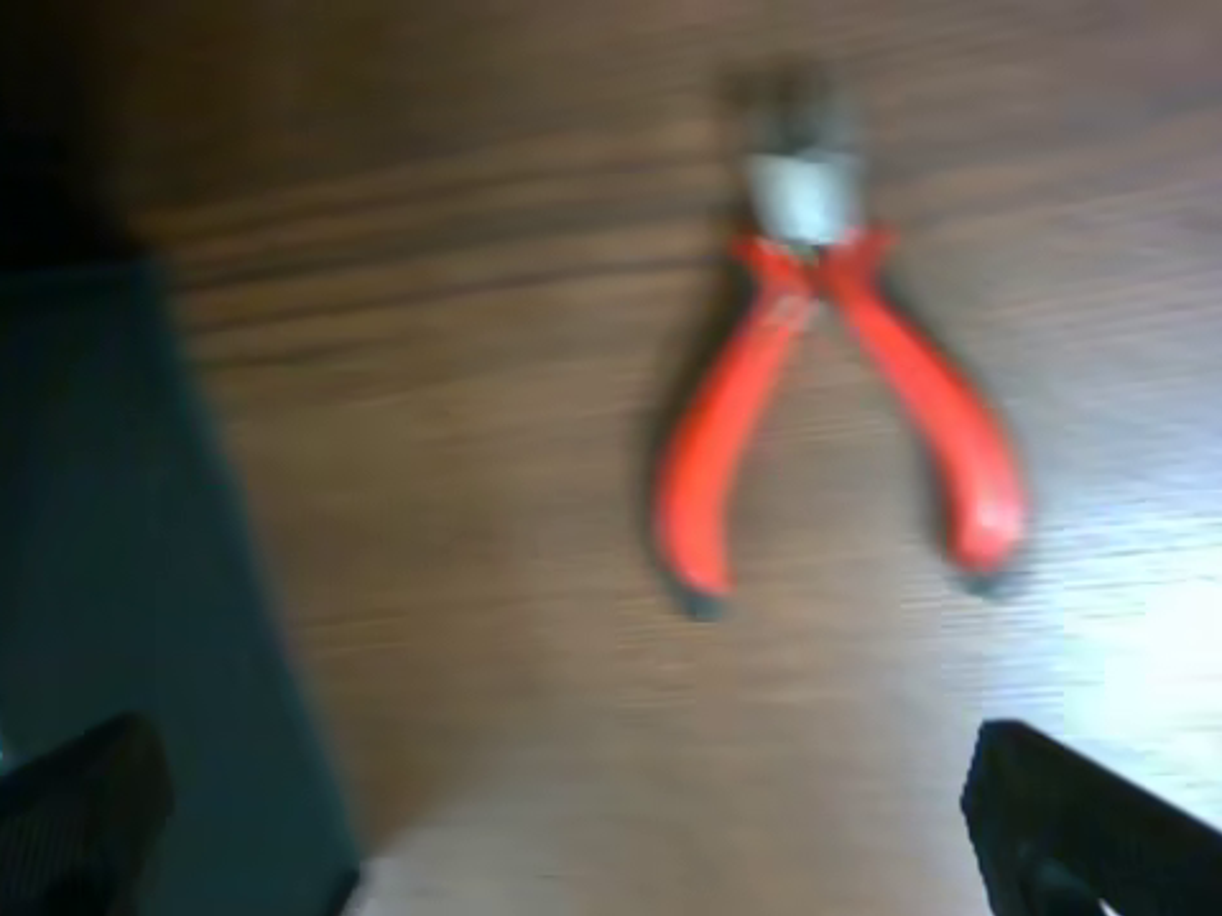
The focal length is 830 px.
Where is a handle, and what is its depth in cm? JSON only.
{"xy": [713, 432], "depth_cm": 16.9}
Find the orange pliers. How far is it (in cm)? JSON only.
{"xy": [809, 253], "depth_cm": 15.7}
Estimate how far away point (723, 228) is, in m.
0.166
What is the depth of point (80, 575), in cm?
16.0
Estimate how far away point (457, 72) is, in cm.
16.4
